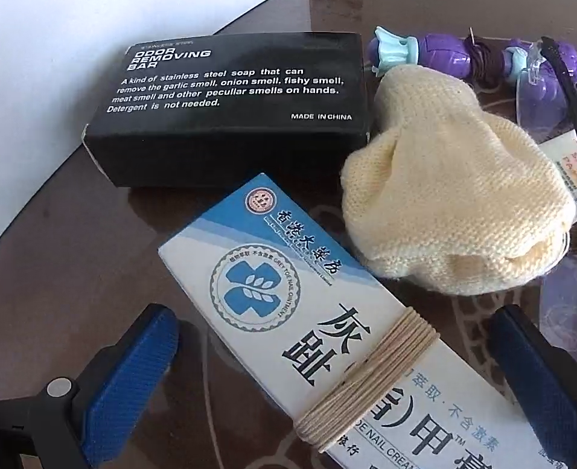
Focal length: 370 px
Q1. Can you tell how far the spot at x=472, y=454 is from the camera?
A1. About 7.0 cm.

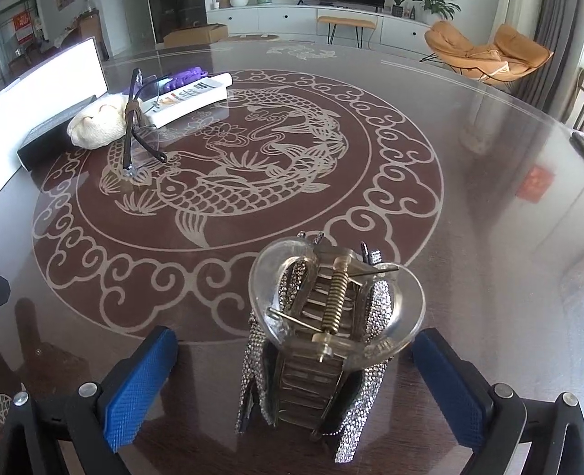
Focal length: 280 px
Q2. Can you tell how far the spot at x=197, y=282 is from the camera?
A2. About 12.9 cm.

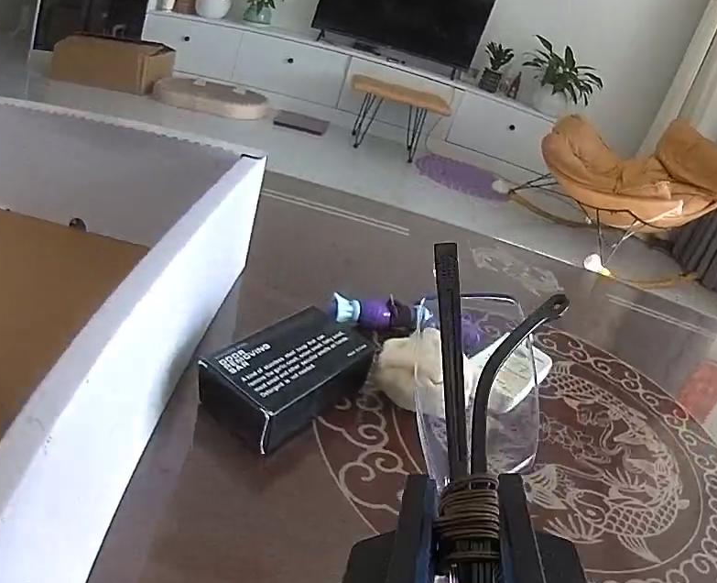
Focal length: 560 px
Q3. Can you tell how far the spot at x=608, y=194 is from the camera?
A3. About 188.5 cm.

